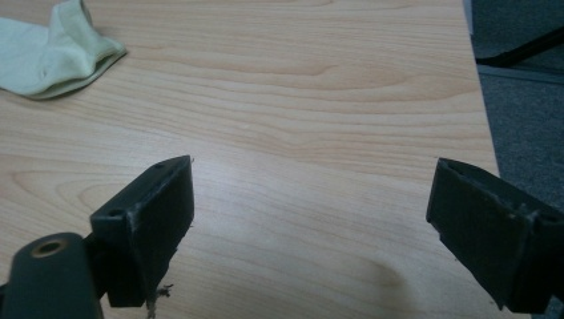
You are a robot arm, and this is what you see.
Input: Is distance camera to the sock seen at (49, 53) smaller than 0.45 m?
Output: yep
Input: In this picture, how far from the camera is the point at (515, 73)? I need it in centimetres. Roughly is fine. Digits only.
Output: 112
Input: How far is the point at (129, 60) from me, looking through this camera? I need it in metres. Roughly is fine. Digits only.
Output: 0.22
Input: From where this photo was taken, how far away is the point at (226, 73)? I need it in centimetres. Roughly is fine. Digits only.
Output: 20
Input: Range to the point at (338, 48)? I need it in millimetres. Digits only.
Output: 213
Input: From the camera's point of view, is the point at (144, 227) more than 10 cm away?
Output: nope
